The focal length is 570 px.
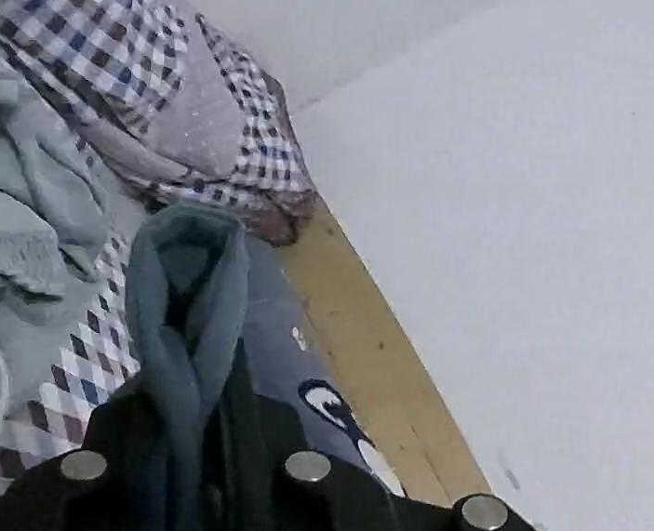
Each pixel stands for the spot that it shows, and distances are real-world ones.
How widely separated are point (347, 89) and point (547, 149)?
26.82 inches

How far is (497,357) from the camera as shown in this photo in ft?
4.594

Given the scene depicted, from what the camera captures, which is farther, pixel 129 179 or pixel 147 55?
pixel 129 179

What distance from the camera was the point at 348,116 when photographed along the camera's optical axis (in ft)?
5.853

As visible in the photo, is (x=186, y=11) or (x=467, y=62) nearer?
(x=186, y=11)

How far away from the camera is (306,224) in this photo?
4.869ft

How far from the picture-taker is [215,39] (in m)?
1.231

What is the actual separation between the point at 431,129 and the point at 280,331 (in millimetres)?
846

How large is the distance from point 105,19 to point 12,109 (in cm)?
40.8

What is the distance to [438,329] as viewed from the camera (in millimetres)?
1456

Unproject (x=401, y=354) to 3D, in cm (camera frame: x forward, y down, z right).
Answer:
(141.0, 22.1, 18.9)

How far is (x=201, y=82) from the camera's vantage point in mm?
988

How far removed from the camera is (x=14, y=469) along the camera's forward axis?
0.298 meters

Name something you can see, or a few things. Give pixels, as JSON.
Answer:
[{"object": "blue shirt", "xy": [187, 306]}]

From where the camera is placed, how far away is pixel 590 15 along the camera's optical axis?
1.778 metres

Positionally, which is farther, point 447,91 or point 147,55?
point 447,91

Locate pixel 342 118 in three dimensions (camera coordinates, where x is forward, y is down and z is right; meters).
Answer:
(1.786, -0.461, 0.059)

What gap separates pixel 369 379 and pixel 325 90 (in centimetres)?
95.2
